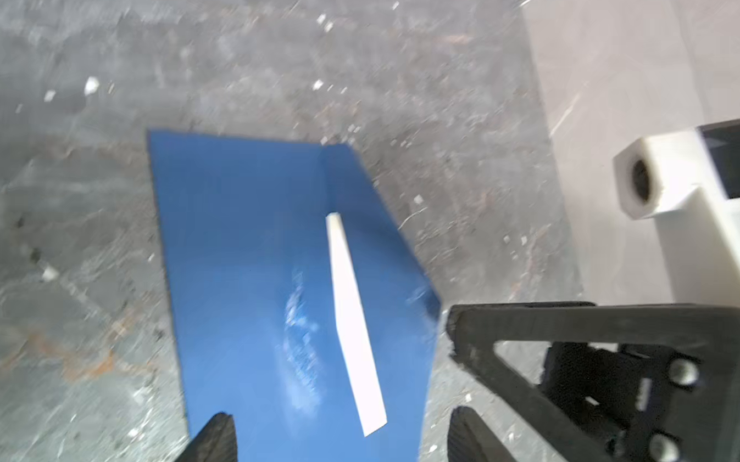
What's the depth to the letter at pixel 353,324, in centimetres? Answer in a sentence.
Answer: From the viewpoint of this photo, the letter at pixel 353,324 is 24 cm away.
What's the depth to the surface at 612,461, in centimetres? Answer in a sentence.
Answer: From the viewpoint of this photo, the surface at 612,461 is 11 cm away.
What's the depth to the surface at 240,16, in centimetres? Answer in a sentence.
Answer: From the viewpoint of this photo, the surface at 240,16 is 22 cm away.
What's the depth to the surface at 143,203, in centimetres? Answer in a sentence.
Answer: From the viewpoint of this photo, the surface at 143,203 is 16 cm away.
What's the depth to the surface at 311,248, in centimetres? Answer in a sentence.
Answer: From the viewpoint of this photo, the surface at 311,248 is 23 cm away.
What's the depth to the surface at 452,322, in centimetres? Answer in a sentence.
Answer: From the viewpoint of this photo, the surface at 452,322 is 14 cm away.
